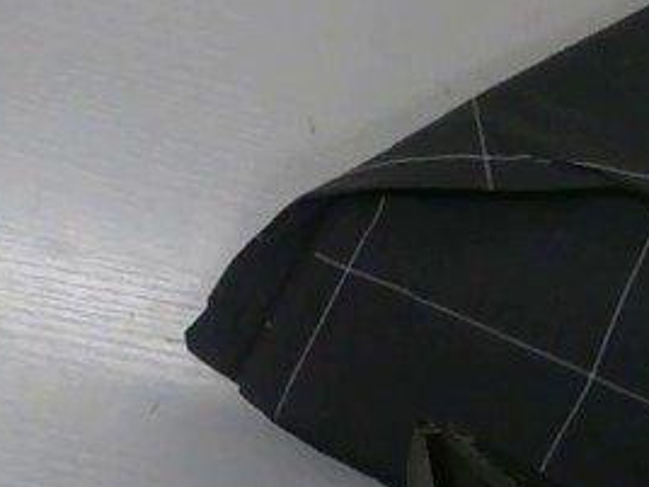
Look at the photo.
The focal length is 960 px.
Prompt: Range to pixel column 146, row 342 in centimeters?
Response: 35.5cm

Prompt: What's the camera's distance to pixel column 270, row 398 in centimeters?
Response: 34.7cm

Prompt: How far away does pixel column 274, row 476 sit from the point where this was shot in centimeters?
Response: 35.3cm

Prompt: how far away is pixel column 342, row 284 from the camera in this shot
I need it in centimeters.
Response: 35.2cm

Prompt: So is pixel column 105, row 376 further from the camera than 70cm, would you say? Return a boolean.
Response: false

Prompt: how far pixel column 226, row 10 from pixel column 274, row 476
I need it in centimeters.
Response: 17.7cm

